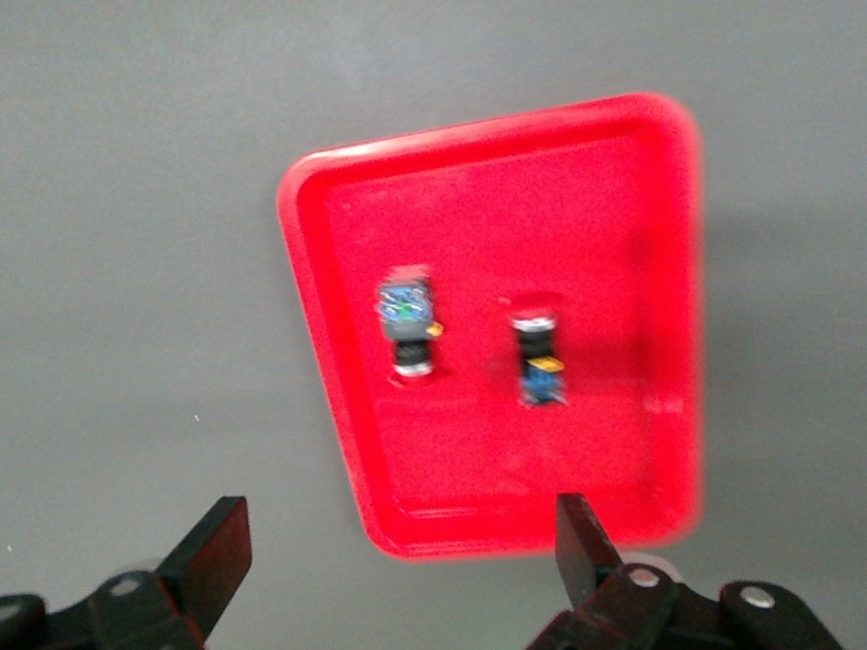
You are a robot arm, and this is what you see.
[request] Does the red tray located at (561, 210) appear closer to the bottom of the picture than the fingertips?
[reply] no
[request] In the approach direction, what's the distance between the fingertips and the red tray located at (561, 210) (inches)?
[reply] 8.1
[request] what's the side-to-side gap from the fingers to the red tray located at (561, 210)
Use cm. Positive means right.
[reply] 9.4
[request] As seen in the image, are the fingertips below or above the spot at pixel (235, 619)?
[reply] above
